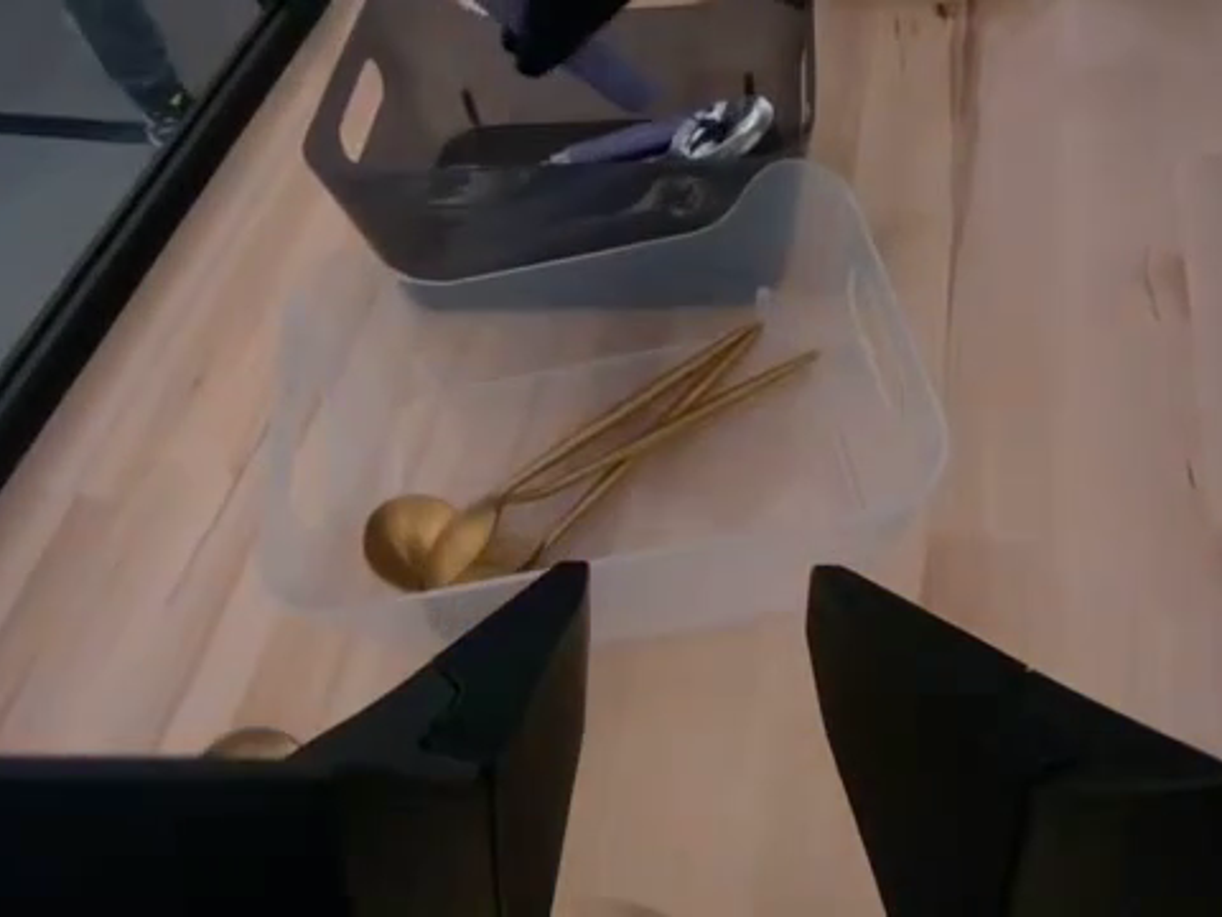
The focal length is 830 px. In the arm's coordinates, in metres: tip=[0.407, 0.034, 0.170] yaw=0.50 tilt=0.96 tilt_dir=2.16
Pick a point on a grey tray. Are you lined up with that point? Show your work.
Grey tray: pixel (556, 207)
Where the gripper would land if lowered vertically: (743, 851)
Gap right in the picture ≈ -0.055 m
Gap up in the picture ≈ 0.221 m
Picture right, in the arm's axes = (cos(yaw), sin(yaw)) = (cos(0.50), sin(0.50)) = (0.878, 0.479)
Picture up, in the arm's axes = (-sin(yaw), cos(yaw)) = (-0.479, 0.878)
Move = gap right * picture right + gap up * picture up = -0.055 * (0.878, 0.479) + 0.221 * (-0.479, 0.878) = (-0.154, 0.168) m
New position = tip + move = (0.407, 0.034) + (-0.154, 0.168) = (0.253, 0.202) m
Length of the move = sqrt((-0.154)^2 + 0.168^2) = 0.228 m
Lined up (within 0.02 m)? 0.228 >= 0.02, so no
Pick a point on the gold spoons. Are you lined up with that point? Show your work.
Gold spoons: pixel (556, 485)
Where the gripper would land if lowered vertically: (743, 851)
Gap right in the picture ≈ -0.062 m
Gap up in the picture ≈ 0.129 m
Picture right, in the arm's axes = (cos(yaw), sin(yaw)) = (cos(0.50), sin(0.50)) = (0.878, 0.479)
Picture up, in the arm's axes = (-sin(yaw), cos(yaw)) = (-0.479, 0.878)
Move = gap right * picture right + gap up * picture up = -0.062 * (0.878, 0.479) + 0.129 * (-0.479, 0.878) = (-0.116, 0.084) m
New position = tip + move = (0.407, 0.034) + (-0.116, 0.084) = (0.291, 0.118) m
Length of the move = sqrt((-0.116)^2 + 0.084^2) = 0.143 m
Lined up (within 0.02 m)? 0.143 >= 0.02, so no
